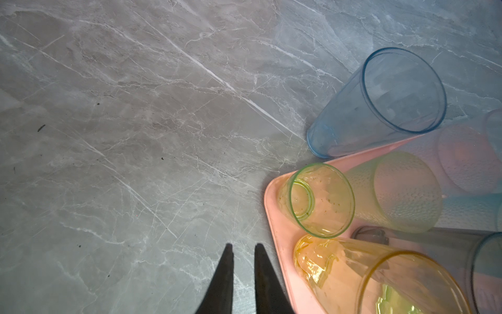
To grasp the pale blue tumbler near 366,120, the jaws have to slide right.
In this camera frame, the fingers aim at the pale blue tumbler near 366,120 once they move up.
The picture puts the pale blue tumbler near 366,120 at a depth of 16 cm.
